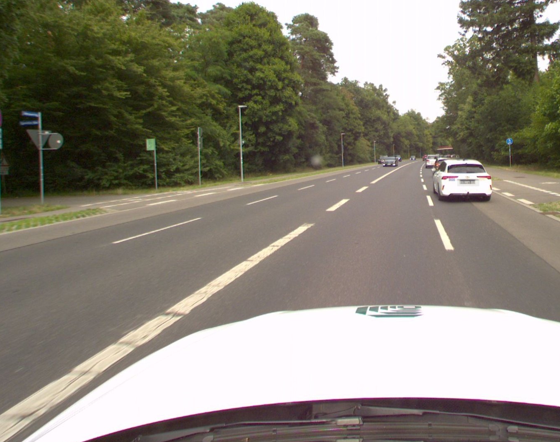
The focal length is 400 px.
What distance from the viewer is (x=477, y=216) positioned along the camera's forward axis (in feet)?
30.5

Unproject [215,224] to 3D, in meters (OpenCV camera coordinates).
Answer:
(-1.36, 0.02, 10.08)

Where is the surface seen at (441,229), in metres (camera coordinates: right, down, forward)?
(3.31, 0.22, 7.88)

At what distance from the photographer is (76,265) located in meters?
6.82

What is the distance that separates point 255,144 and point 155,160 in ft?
49.8

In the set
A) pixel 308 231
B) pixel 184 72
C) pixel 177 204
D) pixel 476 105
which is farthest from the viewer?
pixel 476 105

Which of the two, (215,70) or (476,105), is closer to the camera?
(215,70)

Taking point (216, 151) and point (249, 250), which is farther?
point (216, 151)

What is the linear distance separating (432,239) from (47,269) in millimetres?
5825

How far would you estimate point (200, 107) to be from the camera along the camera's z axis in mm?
33095

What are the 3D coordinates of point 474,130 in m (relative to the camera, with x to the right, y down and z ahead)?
(24.08, -10.84, 45.34)

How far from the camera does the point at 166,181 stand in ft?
86.2

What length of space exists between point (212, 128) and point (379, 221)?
21769mm

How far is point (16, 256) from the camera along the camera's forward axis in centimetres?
782

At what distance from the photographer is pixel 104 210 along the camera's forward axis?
49.0ft

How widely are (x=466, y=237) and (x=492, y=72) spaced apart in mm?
31746

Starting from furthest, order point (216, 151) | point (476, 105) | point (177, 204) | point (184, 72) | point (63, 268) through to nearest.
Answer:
point (476, 105), point (216, 151), point (184, 72), point (177, 204), point (63, 268)

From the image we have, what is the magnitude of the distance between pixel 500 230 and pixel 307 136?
1813 inches

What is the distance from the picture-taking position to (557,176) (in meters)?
21.0

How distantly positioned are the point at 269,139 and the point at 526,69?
79.5 feet

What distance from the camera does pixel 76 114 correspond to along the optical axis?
86.0ft

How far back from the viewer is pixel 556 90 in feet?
73.2
